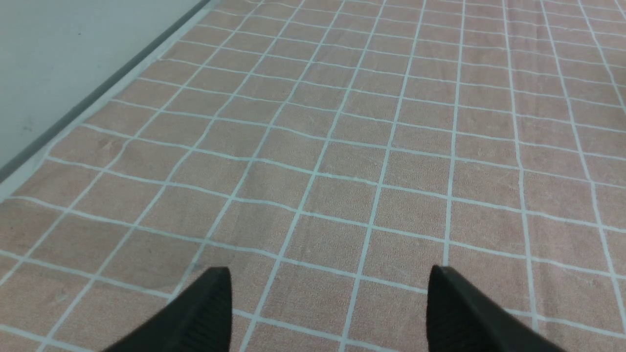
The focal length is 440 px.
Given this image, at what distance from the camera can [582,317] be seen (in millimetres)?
238

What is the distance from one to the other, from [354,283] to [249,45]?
0.30 metres

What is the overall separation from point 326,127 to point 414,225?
0.12 metres

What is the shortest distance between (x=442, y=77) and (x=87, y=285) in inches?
13.32

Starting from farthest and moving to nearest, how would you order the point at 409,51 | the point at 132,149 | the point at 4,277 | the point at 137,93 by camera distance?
the point at 409,51, the point at 137,93, the point at 132,149, the point at 4,277

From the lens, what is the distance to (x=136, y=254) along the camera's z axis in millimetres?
261

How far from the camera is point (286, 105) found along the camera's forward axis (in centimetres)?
37.9

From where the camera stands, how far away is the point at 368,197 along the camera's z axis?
0.983ft

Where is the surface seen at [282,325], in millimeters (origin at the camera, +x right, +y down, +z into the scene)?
(-17, 75, 230)

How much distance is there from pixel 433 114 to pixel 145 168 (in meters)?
0.23

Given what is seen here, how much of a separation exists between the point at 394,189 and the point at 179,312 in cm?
23.2

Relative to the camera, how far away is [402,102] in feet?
1.27

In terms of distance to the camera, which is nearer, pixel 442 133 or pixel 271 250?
pixel 271 250

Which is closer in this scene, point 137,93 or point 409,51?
point 137,93

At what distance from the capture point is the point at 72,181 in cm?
30.5

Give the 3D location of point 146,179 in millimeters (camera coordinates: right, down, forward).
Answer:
(-118, -2, 308)

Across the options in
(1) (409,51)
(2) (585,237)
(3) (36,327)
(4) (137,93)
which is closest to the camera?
(3) (36,327)

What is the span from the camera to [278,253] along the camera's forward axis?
26.4 cm

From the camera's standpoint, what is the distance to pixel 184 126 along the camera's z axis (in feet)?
1.16

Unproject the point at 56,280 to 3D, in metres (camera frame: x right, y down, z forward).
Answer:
(-0.144, 0.055, 0.247)

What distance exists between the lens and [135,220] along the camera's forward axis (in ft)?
0.92

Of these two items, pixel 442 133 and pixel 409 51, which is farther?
pixel 409 51

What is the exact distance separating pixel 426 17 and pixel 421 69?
0.12 m
